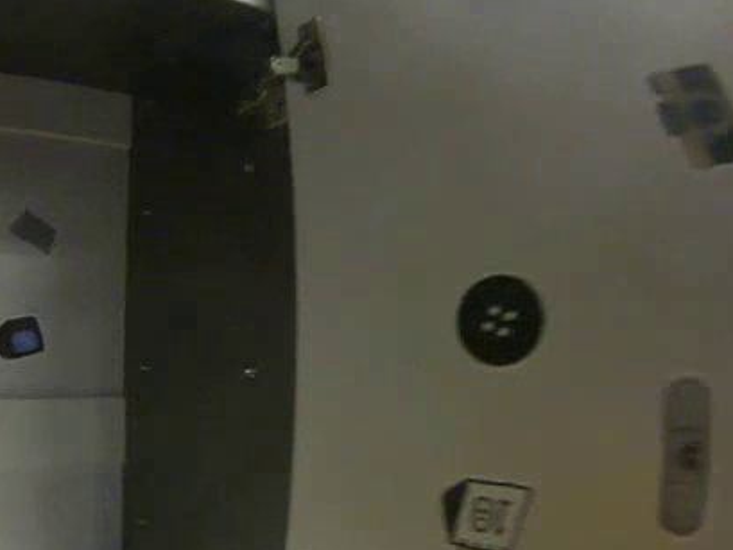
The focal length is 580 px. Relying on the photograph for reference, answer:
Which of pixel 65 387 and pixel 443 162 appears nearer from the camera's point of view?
pixel 443 162

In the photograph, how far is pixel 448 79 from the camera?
284 mm

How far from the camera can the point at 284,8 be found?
37.6 cm

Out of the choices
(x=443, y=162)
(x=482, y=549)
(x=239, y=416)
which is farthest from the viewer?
(x=239, y=416)

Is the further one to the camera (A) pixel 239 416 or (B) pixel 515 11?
(A) pixel 239 416

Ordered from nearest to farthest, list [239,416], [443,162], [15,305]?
[443,162] < [239,416] < [15,305]

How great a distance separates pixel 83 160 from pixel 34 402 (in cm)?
28.3

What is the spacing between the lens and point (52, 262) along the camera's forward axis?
48.1cm

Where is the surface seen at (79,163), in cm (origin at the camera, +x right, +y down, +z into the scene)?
(-27.5, -13.8, 51.8)

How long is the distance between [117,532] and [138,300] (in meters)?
0.273

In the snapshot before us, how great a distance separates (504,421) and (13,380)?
0.422 m

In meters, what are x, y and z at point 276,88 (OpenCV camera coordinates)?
(-0.051, -0.147, 0.381)

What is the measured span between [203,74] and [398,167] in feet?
0.828

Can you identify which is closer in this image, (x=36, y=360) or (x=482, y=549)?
(x=482, y=549)

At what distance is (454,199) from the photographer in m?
0.278

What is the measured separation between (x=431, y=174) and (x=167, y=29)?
0.888 feet

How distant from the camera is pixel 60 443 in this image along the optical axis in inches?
17.78

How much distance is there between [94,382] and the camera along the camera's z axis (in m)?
0.490

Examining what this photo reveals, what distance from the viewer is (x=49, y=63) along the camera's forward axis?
459mm

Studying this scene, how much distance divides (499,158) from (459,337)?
0.312 ft

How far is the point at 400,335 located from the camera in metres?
0.289

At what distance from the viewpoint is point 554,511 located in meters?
0.216

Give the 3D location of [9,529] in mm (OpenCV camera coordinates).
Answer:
(-312, 263, 397)
